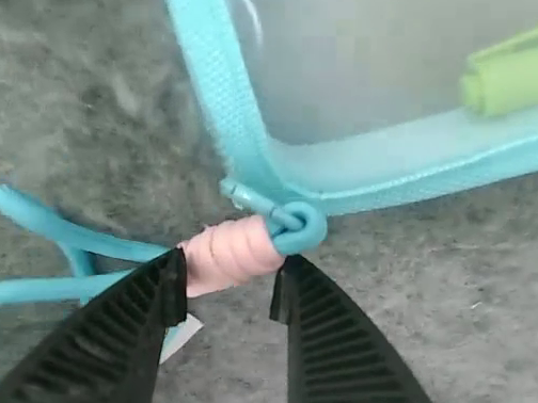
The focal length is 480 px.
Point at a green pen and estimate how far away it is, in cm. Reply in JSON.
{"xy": [515, 68], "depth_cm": 11.8}
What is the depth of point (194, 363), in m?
0.157
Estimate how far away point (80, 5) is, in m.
0.119
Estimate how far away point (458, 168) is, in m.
0.123
